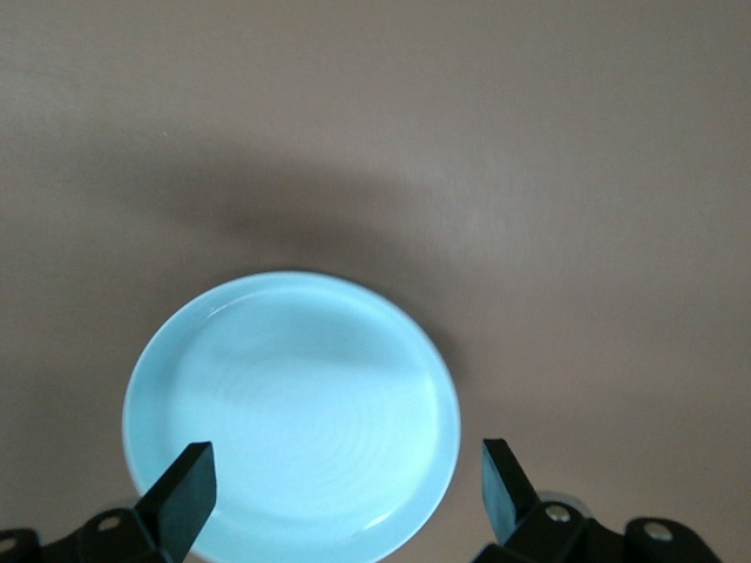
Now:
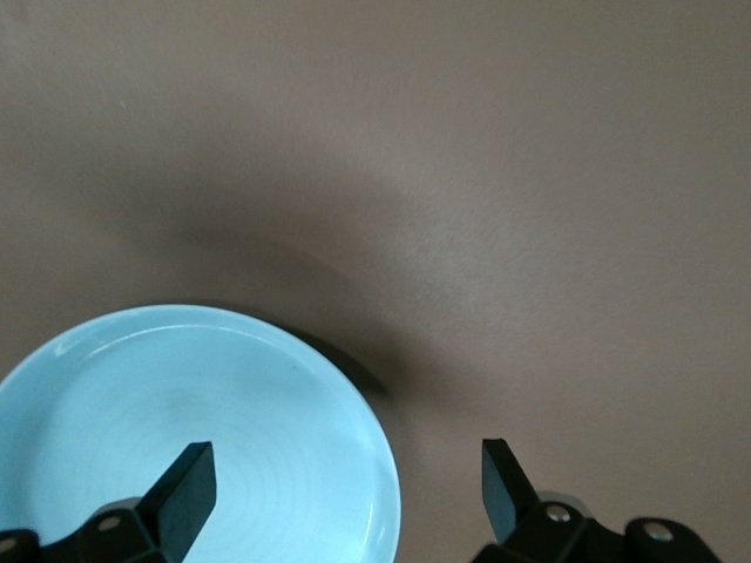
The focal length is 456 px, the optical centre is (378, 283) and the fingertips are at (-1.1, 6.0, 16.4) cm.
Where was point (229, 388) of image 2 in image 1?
[303, 345]
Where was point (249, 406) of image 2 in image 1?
[321, 359]
